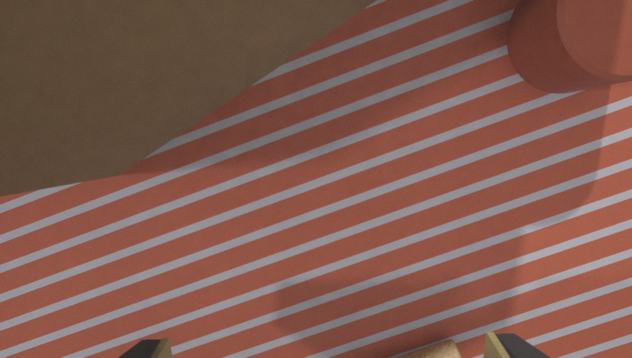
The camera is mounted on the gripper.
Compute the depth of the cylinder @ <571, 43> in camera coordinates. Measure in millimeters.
~92 mm.

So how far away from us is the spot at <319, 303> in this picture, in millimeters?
~130 mm.

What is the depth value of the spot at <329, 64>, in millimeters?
~121 mm.

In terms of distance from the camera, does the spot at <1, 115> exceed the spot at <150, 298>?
No.

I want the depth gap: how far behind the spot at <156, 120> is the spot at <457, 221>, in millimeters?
~29 mm.

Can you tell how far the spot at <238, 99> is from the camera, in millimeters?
~123 mm.

